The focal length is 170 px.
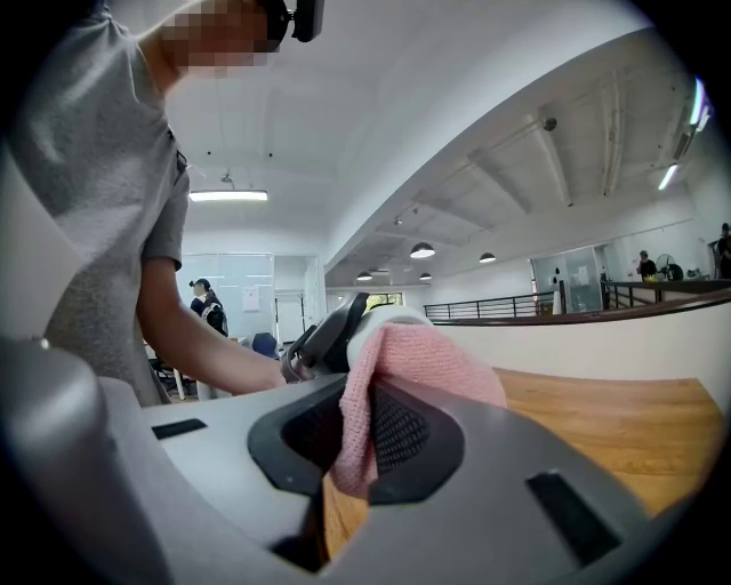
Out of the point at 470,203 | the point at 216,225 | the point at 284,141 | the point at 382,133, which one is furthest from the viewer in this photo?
the point at 470,203

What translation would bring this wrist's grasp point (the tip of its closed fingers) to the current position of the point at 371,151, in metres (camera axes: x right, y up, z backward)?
(0.079, 1.806, -1.747)

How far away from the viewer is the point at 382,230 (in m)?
4.746

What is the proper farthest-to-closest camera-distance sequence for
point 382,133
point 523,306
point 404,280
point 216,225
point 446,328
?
point 404,280, point 523,306, point 216,225, point 382,133, point 446,328

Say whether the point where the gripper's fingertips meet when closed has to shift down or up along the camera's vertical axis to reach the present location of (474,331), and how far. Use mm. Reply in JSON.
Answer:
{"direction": "down", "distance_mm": 180}

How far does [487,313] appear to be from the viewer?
527.4 centimetres

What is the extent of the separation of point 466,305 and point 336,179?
572.3cm

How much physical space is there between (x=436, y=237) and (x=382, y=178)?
4258 millimetres

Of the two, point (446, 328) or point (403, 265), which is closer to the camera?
point (446, 328)

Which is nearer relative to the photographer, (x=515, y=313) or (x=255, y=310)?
(x=255, y=310)

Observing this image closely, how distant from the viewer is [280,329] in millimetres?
4561

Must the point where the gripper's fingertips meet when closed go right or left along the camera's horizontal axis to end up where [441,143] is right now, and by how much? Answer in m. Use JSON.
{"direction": "right", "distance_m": 0.547}

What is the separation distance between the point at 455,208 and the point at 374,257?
3.073m

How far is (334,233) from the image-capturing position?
3.255 m

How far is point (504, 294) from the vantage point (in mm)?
4802

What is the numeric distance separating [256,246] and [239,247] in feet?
1.154

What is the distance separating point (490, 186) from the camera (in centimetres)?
315.6

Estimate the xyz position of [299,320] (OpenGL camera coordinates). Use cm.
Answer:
(-194.6, -92.4, -483.7)

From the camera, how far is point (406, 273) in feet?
21.579

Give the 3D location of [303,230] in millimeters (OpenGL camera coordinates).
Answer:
(-1372, 1286, -3537)

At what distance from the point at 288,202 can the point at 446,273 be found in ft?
19.150

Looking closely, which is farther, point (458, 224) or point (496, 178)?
point (458, 224)

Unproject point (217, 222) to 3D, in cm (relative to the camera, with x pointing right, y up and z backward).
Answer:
(-301.6, 135.9, -273.3)

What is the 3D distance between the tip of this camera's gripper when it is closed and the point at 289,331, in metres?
5.196

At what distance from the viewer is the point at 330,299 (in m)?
5.930

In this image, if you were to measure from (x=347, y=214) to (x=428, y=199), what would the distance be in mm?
2300

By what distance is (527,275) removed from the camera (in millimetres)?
4154
